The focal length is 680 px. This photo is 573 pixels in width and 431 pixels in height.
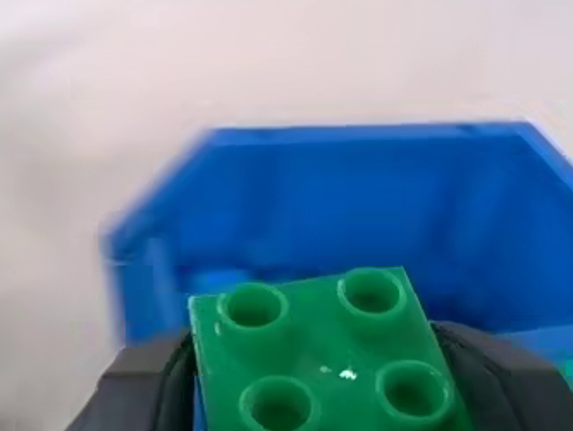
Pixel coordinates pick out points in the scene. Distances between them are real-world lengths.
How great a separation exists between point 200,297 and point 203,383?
0.59 inches

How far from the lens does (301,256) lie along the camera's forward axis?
0.279 m

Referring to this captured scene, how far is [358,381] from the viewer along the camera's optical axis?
8.2cm

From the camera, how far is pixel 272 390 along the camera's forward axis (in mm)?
79

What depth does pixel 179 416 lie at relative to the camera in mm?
78

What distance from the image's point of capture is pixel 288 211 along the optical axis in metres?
0.266

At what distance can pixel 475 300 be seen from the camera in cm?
29.4

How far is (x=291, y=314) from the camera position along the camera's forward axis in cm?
9.1

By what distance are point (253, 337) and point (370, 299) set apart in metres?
0.019

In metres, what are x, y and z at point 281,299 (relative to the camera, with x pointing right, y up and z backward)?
(-0.001, -0.011, -0.091)

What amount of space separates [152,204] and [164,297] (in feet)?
0.131

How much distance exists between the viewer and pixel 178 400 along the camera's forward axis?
78mm

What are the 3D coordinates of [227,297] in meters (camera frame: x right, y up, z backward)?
(-0.008, -0.011, -0.091)

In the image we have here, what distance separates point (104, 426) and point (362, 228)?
8.72 inches

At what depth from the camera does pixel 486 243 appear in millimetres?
298

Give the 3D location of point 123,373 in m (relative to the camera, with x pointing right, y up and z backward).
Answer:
(-0.019, -0.018, -0.077)

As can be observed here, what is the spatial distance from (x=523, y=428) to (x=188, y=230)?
0.197 m
